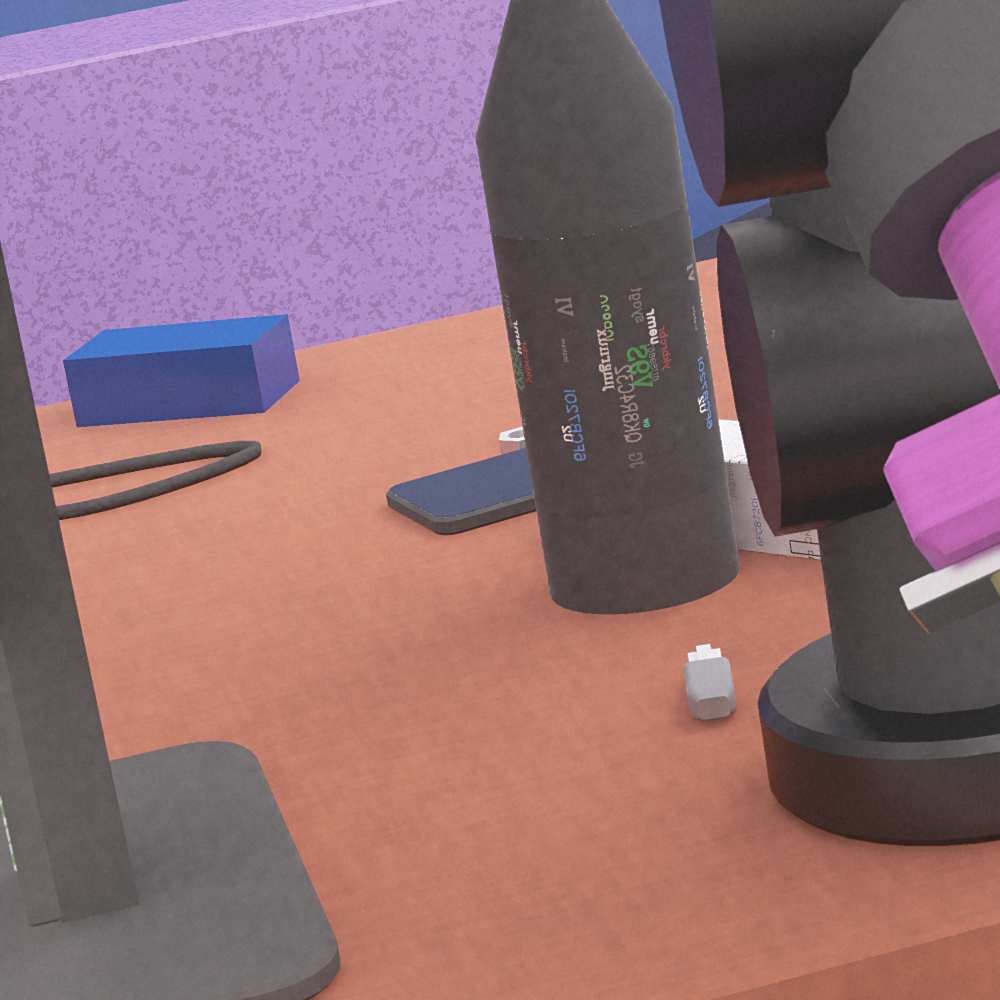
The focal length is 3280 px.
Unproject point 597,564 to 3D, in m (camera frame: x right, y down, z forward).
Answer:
(0.038, 0.025, 1.263)

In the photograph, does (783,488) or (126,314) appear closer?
(783,488)

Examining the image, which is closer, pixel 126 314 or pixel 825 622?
pixel 825 622

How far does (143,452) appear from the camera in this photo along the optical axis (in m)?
1.601

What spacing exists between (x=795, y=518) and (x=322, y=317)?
7.542 feet

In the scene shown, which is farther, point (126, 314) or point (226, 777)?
point (126, 314)

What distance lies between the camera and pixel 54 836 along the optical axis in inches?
40.74

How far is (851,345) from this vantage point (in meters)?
0.980

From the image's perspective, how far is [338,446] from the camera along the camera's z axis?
1.555 metres

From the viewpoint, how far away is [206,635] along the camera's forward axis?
4.337 ft

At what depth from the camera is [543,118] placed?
47.77 inches

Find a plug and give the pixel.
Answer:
(709, 684)

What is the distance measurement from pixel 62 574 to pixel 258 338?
2.063 ft

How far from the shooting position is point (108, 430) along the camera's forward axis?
5.415 feet

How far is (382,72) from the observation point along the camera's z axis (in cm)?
323.6

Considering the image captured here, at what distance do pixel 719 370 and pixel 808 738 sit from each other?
1.847ft

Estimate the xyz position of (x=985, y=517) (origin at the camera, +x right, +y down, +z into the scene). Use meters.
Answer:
(0.099, 0.004, 0.673)

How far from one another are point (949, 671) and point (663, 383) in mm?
253
